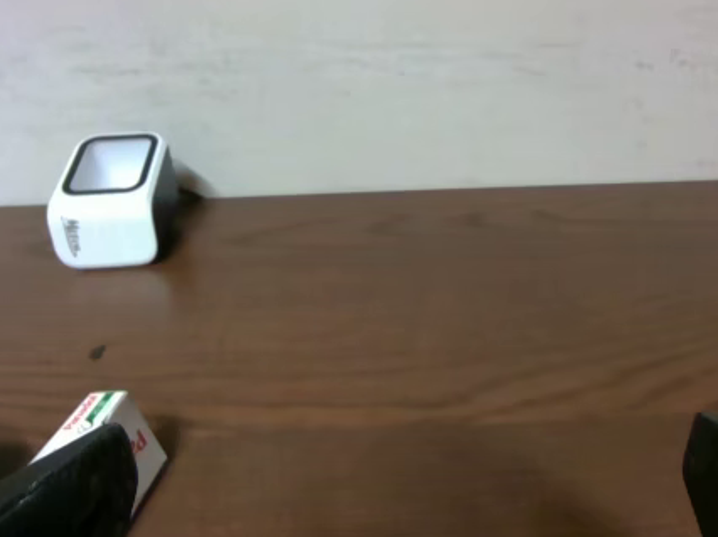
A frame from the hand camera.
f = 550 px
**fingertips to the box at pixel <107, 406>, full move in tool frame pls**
left: 0.143 m, down: 0.099 m and forward: 0.140 m

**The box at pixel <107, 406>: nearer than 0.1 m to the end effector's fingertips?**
nope

